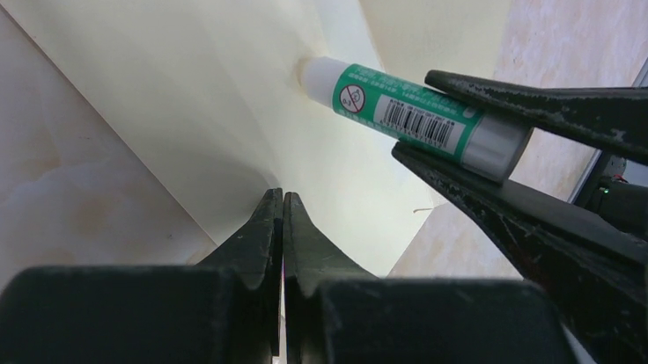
- For a two-finger grasp, how wide is the glue stick? Roughly is fine.
- The width across the glue stick works out to 2 cm.
- Give an estimate of the overall length of the glue stick. Roughly is fine.
- The actual length of the glue stick is close to 8 cm.
- The glue stick or the small white cap at x=322, y=69: which one is nearer the camera?
- Of the glue stick and the small white cap at x=322, y=69, the one in front from the camera's view is the glue stick.
